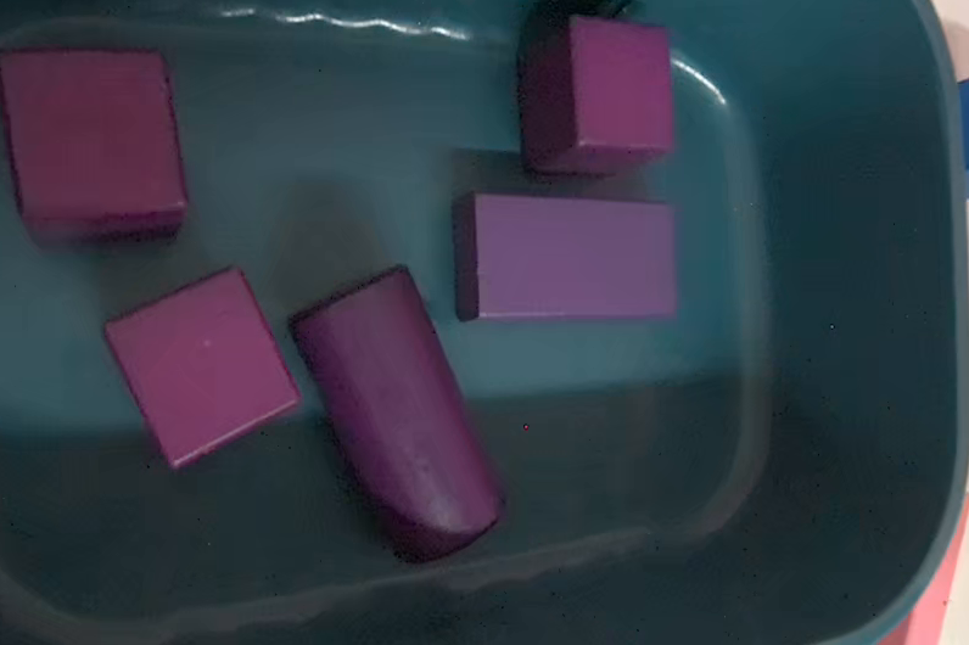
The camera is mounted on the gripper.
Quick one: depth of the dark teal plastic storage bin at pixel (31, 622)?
Close to 170mm.
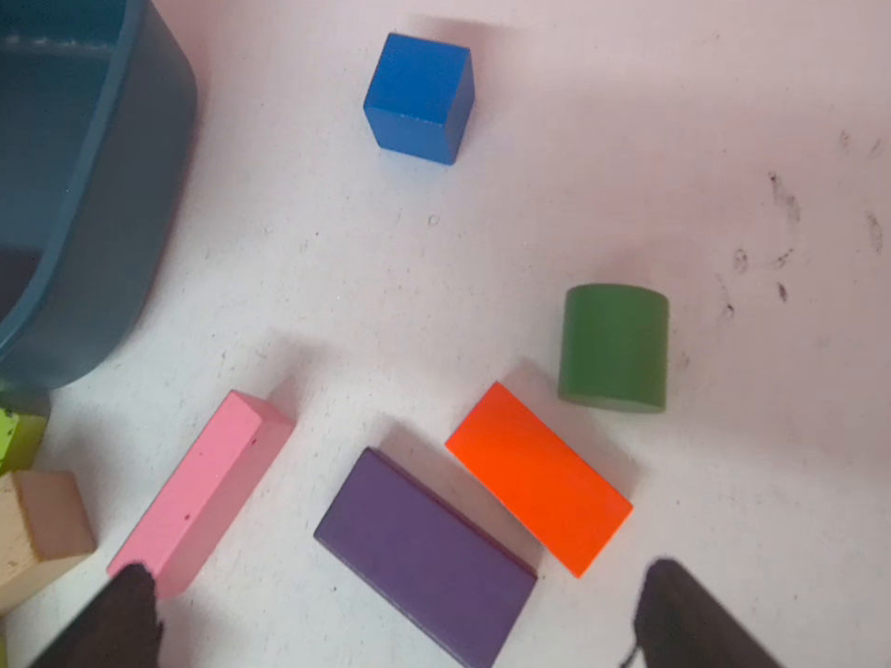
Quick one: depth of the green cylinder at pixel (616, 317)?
Close to 181mm.
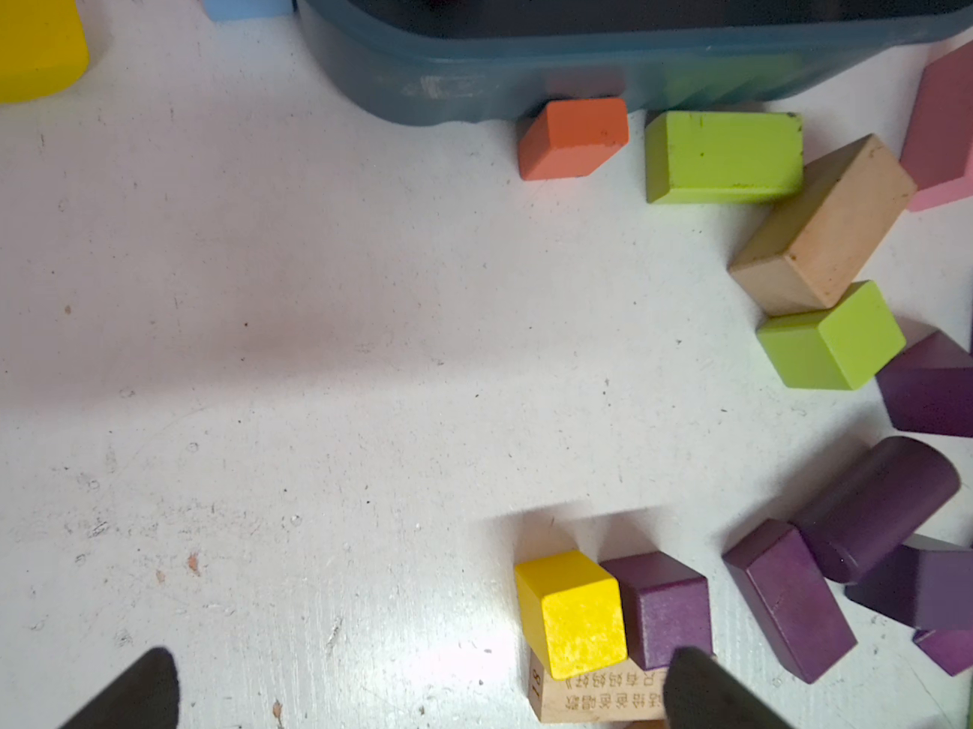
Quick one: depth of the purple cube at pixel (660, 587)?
Close to 183mm.
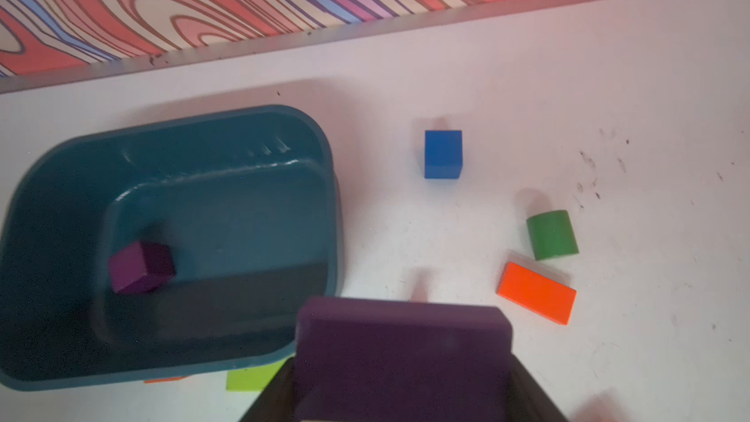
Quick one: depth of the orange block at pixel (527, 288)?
Close to 226mm.
